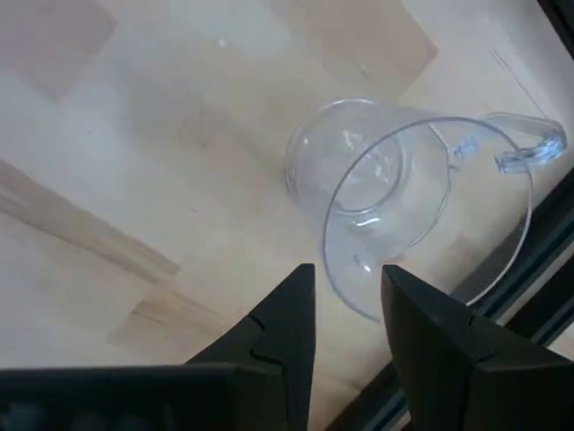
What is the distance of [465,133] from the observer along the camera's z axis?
20.5cm

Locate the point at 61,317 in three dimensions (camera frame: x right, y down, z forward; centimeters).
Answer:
(-11.0, 5.0, 20.0)

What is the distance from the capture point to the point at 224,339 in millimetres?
67

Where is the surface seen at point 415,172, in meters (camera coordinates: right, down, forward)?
(0.070, -0.023, 0.207)

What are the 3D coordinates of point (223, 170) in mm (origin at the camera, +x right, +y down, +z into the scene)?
(-30, -21, 189)

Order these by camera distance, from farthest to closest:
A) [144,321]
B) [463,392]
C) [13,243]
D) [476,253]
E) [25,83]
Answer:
[476,253]
[144,321]
[13,243]
[25,83]
[463,392]

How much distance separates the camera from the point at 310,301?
0.083m

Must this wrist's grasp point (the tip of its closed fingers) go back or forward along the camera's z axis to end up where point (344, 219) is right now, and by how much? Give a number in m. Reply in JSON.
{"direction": "forward", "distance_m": 0.101}

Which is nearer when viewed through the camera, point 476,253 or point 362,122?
point 362,122

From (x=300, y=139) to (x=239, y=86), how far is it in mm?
37

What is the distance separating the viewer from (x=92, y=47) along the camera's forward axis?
163mm

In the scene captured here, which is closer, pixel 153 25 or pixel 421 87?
pixel 153 25

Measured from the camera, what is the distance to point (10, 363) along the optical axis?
204mm

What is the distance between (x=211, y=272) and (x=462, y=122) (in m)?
0.154

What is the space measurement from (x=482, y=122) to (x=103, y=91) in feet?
0.600

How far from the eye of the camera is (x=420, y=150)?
0.203 metres

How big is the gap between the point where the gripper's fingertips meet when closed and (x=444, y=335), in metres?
0.041

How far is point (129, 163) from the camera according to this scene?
7.11 inches

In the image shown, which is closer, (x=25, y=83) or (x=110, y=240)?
(x=25, y=83)

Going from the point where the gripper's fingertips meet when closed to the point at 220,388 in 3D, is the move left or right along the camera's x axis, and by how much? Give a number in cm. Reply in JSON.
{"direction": "left", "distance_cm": 2.6}

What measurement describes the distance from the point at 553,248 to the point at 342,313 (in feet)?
0.433

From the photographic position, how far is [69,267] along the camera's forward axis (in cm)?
19.2

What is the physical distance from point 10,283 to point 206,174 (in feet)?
0.336

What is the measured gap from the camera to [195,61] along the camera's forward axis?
0.171 metres

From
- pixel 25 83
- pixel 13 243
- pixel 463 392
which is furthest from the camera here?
pixel 13 243

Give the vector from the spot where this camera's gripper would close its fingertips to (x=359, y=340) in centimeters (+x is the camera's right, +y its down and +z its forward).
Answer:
(2.6, 6.0, 13.5)

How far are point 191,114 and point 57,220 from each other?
0.252ft
